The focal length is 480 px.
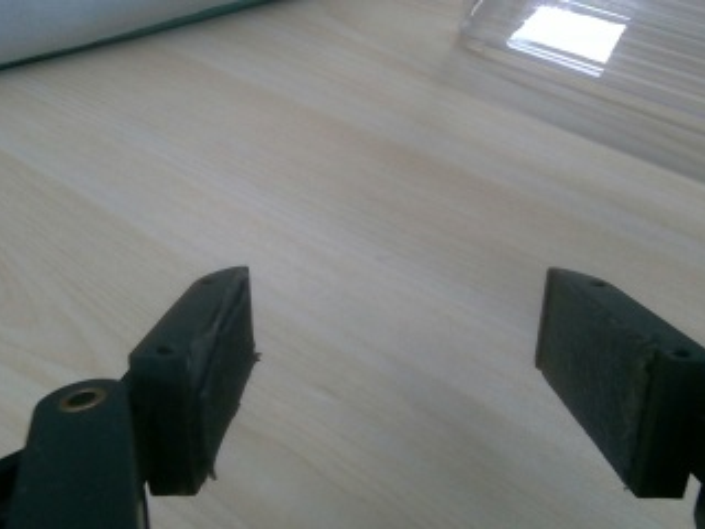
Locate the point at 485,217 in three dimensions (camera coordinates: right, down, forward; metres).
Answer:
(0.048, -0.017, 0.171)

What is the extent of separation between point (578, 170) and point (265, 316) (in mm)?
125

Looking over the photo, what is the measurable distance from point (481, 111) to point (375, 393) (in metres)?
0.12

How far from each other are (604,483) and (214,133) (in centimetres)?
18.4

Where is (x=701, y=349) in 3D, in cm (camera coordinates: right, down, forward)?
(4.9, 1.2, 6.7)

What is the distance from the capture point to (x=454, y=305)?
0.16 m

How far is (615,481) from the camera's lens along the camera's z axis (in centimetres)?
13.2

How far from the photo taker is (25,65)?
0.749ft

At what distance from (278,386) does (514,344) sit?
7.5 cm

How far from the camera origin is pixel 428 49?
0.687 ft

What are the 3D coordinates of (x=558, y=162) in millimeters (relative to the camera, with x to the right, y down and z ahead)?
(77, -38, 179)

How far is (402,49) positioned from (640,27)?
0.335 feet

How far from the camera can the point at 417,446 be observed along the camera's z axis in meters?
0.14

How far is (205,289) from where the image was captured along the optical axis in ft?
0.28

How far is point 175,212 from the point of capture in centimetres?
18.3

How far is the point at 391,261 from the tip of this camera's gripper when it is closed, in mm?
55

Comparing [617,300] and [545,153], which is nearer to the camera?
[617,300]

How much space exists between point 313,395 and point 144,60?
177mm

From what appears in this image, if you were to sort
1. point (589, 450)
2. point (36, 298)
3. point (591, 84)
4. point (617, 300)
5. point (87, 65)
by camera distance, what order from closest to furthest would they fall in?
point (617, 300)
point (589, 450)
point (36, 298)
point (591, 84)
point (87, 65)

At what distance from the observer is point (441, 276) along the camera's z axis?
0.16 metres

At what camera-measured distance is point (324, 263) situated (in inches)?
6.63

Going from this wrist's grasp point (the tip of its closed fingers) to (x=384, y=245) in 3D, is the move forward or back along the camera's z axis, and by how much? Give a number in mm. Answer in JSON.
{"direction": "forward", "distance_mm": 57}

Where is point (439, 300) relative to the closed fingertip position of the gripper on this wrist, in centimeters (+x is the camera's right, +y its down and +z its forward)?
(2.0, 0.5, 4.7)

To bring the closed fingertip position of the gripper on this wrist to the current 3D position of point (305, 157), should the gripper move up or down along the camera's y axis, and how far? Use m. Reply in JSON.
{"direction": "up", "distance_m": 0.049}

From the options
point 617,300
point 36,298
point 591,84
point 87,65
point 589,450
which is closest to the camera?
point 617,300

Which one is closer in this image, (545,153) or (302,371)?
(302,371)
